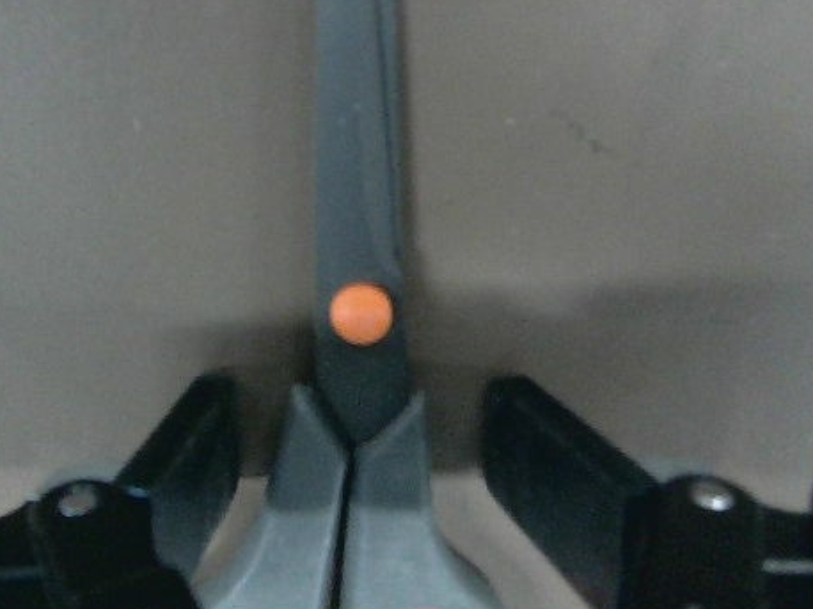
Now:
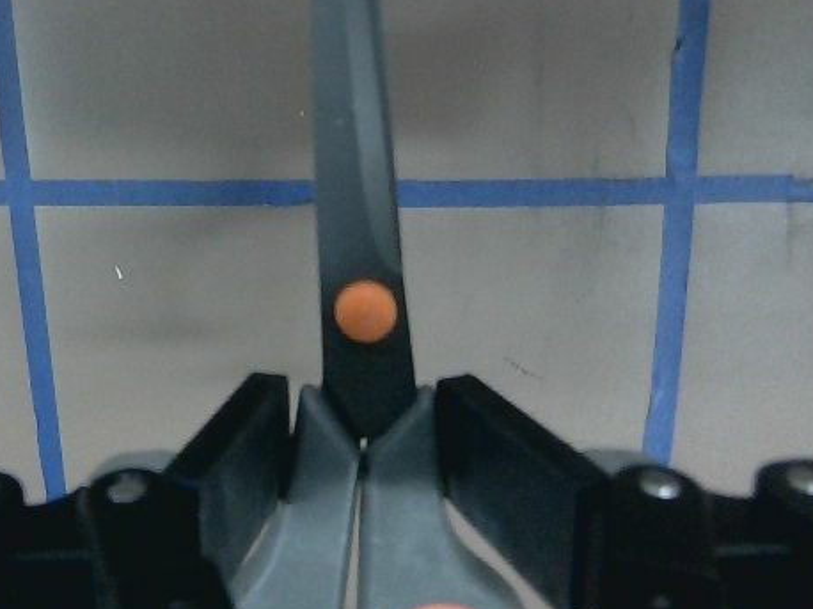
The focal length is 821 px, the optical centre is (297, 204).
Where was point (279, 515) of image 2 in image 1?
moved
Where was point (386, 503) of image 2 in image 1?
moved
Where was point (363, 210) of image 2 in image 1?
moved
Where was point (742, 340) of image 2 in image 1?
out of view
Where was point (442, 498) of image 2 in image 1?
moved
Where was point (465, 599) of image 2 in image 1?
moved
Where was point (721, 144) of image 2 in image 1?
out of view
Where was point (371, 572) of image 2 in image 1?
moved
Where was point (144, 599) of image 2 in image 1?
on the gripper
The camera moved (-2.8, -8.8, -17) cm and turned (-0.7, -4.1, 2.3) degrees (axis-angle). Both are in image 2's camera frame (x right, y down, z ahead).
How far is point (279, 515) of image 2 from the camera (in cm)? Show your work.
In image 1: it moved, so can't triangulate
Depth ≈ 13.4 cm
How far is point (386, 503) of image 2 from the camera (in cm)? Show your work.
In image 1: it moved, so can't triangulate
Depth ≈ 13.3 cm
